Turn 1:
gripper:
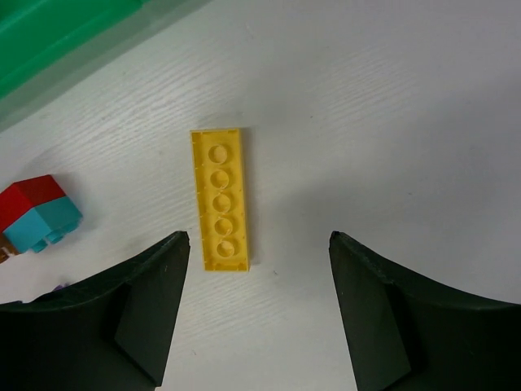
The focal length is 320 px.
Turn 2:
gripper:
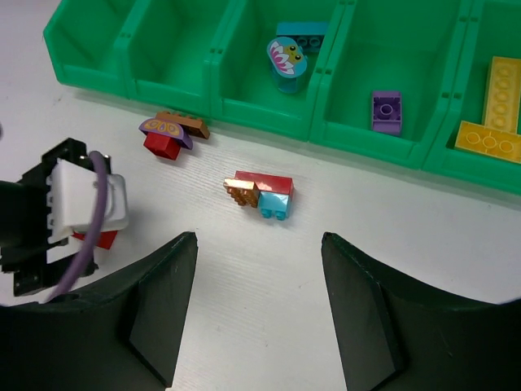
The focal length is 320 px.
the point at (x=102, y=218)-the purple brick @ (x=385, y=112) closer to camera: the point at (x=102, y=218)
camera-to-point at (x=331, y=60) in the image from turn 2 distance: 32.1 centimeters
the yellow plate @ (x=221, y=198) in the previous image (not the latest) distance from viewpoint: 20.9 centimeters
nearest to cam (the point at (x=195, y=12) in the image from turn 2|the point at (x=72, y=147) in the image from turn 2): the point at (x=72, y=147) in the image from turn 2
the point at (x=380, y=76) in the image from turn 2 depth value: 39.3 centimeters
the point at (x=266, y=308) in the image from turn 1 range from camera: 23.4 centimeters
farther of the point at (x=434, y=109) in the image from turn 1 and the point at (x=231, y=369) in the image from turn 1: the point at (x=231, y=369) in the image from turn 1
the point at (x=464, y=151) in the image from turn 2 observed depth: 30.8 centimeters
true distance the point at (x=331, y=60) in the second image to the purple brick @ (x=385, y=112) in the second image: 9.5 centimeters
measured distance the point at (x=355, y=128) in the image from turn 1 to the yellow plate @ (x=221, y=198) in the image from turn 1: 9.6 centimeters
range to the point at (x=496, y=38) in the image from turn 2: 34.3 centimeters
